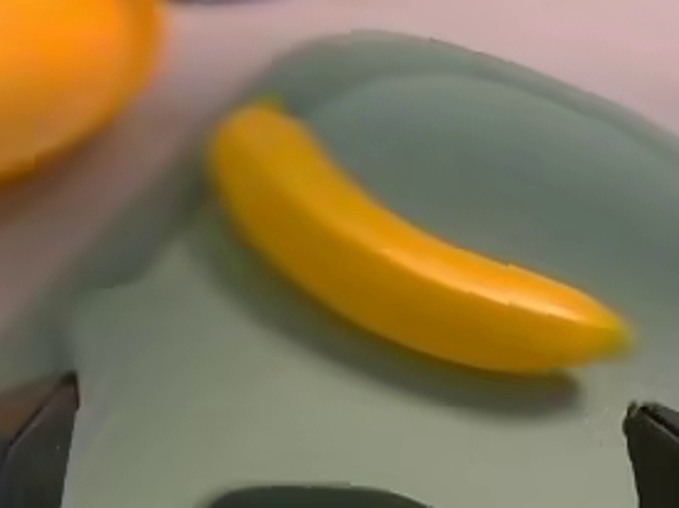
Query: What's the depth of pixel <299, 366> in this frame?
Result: 11.7 inches.
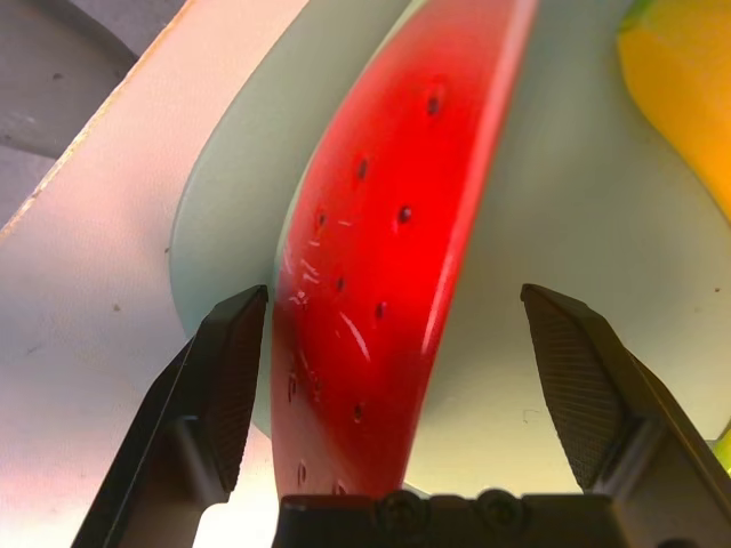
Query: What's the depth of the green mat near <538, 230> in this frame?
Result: 5.3 inches.
